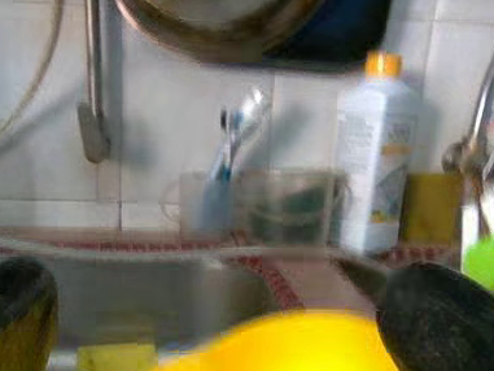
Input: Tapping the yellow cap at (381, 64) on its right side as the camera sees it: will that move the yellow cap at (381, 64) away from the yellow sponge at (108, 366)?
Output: no
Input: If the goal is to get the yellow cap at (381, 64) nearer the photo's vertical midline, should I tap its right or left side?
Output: right
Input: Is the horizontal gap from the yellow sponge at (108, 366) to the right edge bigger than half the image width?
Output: yes
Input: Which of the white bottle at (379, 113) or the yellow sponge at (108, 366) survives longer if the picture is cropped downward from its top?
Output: the yellow sponge
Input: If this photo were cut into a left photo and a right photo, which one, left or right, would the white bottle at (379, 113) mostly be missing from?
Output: left
